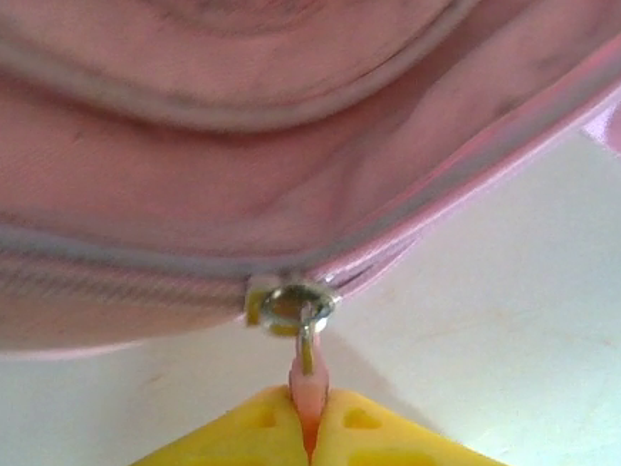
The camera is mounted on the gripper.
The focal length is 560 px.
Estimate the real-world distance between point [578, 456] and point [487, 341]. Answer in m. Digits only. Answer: 0.054
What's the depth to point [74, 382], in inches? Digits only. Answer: 5.7
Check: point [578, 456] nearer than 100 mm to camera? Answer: No.
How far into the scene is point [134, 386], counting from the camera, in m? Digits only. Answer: 0.149
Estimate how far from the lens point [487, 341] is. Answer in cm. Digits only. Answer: 18.1
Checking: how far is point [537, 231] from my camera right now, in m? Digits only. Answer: 0.187
